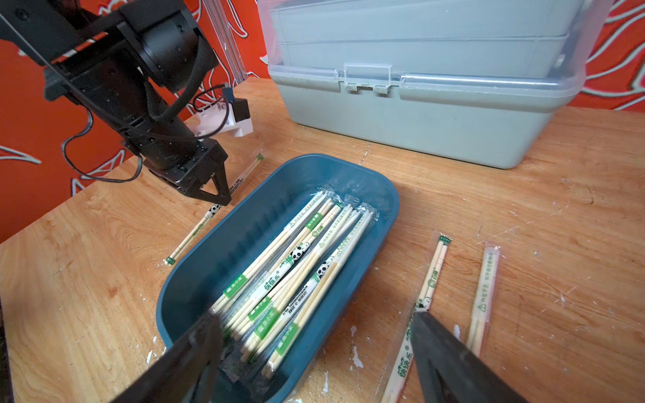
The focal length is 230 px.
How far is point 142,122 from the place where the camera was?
9.26 inches

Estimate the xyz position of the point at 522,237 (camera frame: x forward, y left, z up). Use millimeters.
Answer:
(247, -227, -42)

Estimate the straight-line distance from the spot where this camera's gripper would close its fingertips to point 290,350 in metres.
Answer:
0.157

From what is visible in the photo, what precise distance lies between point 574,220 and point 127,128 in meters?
0.486

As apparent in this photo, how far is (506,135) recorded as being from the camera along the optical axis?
0.885ft

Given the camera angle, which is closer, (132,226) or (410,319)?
(410,319)

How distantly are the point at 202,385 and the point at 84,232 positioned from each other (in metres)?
0.508

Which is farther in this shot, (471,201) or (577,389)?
(471,201)

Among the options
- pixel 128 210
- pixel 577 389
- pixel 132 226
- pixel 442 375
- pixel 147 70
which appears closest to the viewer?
pixel 442 375

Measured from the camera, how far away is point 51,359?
0.883 feet

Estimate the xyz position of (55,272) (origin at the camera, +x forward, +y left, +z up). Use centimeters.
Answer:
(36.2, 41.9, -11.5)

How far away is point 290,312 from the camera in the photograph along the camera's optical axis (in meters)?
0.240

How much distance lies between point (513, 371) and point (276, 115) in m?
0.556

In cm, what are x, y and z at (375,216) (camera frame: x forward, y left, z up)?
(29.3, -7.7, -2.4)

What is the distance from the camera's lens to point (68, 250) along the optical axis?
39.0cm

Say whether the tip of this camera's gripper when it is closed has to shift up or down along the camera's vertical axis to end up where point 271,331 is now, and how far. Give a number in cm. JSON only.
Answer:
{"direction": "down", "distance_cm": 7.9}

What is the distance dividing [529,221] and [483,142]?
0.333 ft

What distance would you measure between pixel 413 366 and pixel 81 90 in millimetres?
367

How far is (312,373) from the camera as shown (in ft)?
0.681

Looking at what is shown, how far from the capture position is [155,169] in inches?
10.76

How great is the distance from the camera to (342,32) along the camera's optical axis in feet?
1.053

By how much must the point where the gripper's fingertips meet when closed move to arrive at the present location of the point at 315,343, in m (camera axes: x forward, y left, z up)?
(0.067, 0.001, -0.048)

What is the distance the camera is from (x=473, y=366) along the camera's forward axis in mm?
66

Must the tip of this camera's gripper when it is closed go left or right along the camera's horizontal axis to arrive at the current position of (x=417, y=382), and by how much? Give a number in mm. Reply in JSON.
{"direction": "right", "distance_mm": 84}

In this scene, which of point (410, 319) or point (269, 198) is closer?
point (410, 319)

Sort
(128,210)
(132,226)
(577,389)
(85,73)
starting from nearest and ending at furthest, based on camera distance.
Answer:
1. (577,389)
2. (85,73)
3. (132,226)
4. (128,210)

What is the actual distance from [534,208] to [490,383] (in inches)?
11.72
